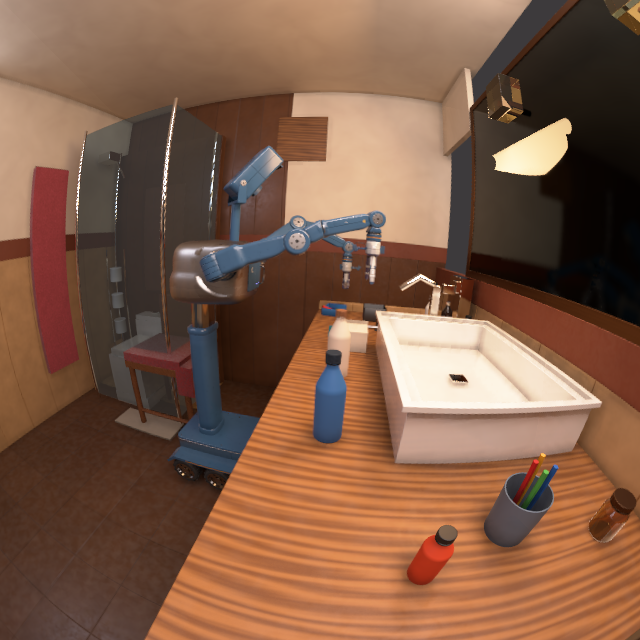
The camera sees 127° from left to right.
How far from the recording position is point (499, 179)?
1.059 meters

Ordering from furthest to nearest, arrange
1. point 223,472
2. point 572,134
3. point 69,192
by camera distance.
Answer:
point 69,192
point 223,472
point 572,134

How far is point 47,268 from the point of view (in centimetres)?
147.3

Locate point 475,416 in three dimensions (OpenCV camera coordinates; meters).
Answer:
(0.306, 0.190, 0.489)

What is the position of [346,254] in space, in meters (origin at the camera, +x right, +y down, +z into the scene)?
(0.151, -0.374, 1.612)

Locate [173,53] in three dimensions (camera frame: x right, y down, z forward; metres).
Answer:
(-0.944, -1.717, 1.112)

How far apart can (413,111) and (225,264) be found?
6.602 feet

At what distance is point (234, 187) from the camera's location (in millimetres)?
1092

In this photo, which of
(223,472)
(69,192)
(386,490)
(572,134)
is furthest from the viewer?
(69,192)

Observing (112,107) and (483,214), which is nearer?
(483,214)

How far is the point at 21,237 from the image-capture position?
1.201m

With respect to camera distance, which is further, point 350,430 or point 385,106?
point 385,106

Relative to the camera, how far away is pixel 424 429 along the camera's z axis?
507 mm

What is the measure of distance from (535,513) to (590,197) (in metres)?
0.805

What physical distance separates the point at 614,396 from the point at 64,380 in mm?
3187

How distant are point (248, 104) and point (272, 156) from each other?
4.678 feet

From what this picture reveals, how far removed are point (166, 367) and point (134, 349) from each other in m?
0.339

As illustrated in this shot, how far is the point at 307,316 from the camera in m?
2.356

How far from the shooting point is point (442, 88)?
152.3 cm

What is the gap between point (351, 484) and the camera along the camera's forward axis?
48.0cm

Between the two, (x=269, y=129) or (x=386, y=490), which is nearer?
(x=386, y=490)

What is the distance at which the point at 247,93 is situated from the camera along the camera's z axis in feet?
6.045

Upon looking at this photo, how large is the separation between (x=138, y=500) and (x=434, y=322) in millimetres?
1749
